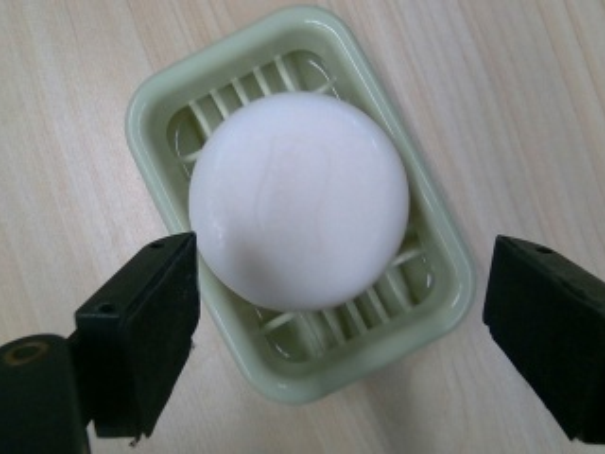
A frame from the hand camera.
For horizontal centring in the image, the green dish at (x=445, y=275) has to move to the left.
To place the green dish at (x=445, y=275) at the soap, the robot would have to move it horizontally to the left in the image.
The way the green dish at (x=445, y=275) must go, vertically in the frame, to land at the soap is up.
